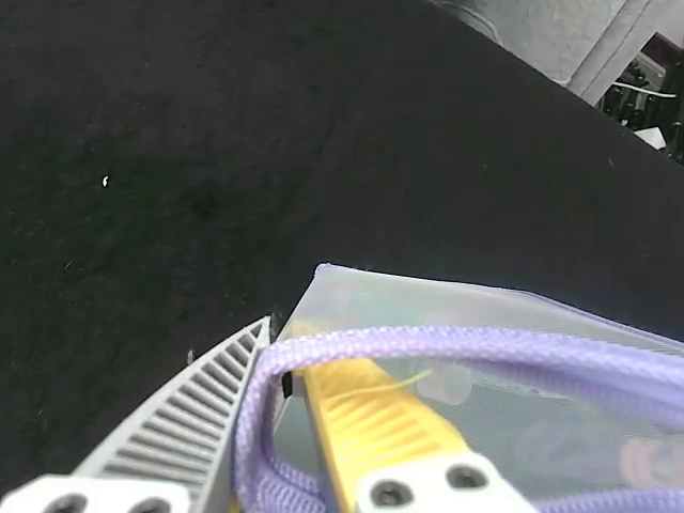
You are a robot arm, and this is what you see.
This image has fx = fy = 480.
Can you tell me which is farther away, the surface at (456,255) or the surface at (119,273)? The surface at (456,255), it's more distant.
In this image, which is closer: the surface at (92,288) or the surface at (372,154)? Closer: the surface at (92,288)
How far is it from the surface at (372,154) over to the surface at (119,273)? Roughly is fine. roughly 7 inches
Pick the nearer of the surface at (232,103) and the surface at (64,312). That would be the surface at (64,312).
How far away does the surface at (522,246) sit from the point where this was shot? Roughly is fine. 13 inches from the camera.
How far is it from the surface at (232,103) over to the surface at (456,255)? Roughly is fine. Straight line: 7 inches.
